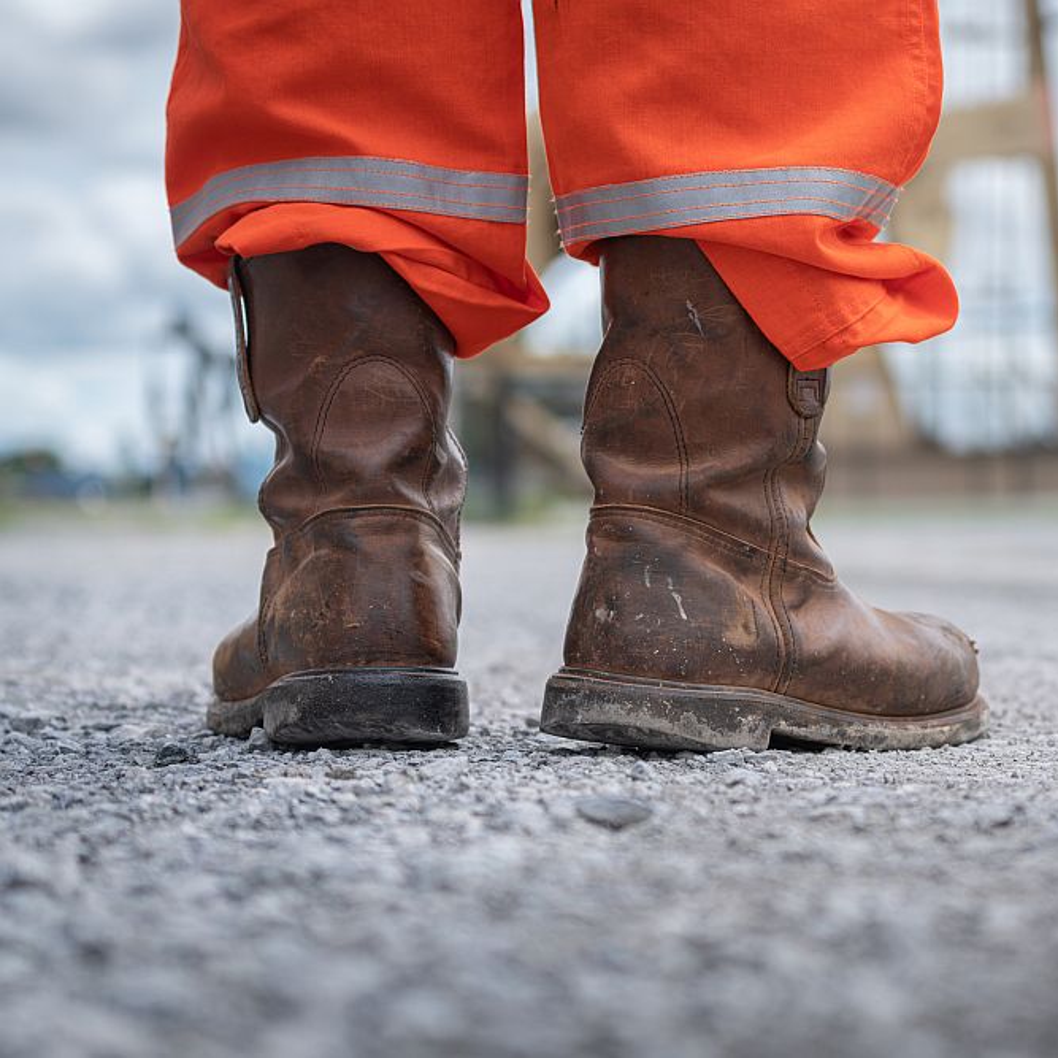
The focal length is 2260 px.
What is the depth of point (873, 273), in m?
1.04
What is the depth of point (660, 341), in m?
1.06
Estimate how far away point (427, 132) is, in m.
1.05
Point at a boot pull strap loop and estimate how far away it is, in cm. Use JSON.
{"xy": [241, 338], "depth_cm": 109.8}
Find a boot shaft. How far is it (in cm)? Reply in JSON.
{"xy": [698, 402], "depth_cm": 105.8}
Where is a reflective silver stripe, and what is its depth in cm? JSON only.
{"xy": [359, 189], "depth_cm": 103.8}
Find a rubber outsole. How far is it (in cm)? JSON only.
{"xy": [730, 719], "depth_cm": 104.6}
